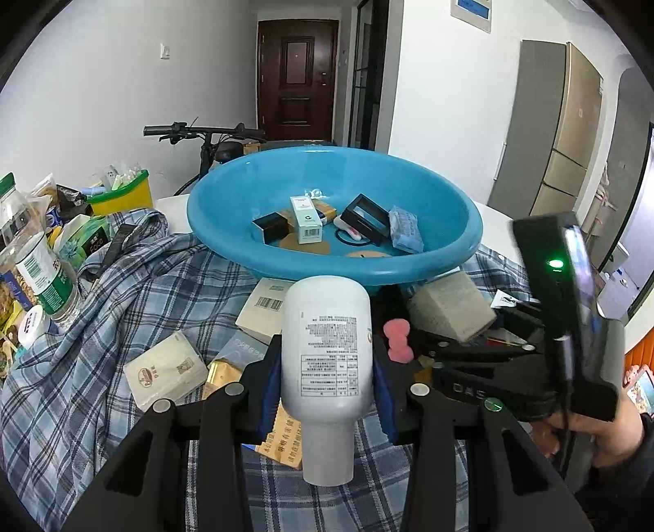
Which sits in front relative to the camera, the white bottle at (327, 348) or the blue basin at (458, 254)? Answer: white bottle
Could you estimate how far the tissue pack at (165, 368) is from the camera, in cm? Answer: 17.3
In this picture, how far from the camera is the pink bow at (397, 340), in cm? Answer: 17.8
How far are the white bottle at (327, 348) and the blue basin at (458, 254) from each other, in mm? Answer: 147
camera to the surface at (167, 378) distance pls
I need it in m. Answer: 0.166
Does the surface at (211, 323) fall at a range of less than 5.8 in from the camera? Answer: No.
